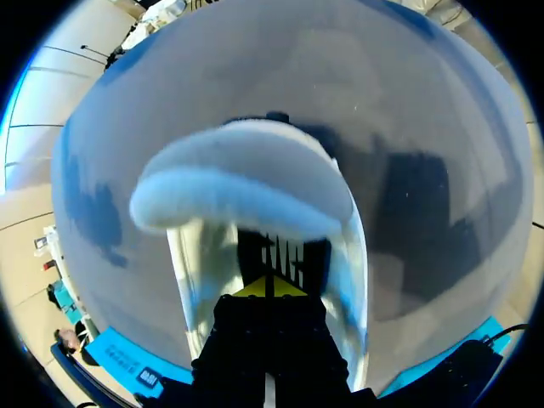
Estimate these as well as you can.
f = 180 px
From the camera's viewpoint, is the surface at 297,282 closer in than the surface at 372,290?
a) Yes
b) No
a
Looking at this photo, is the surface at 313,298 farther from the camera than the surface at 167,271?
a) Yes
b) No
b
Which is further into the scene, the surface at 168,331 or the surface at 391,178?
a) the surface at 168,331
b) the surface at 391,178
a
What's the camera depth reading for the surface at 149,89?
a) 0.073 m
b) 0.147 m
b
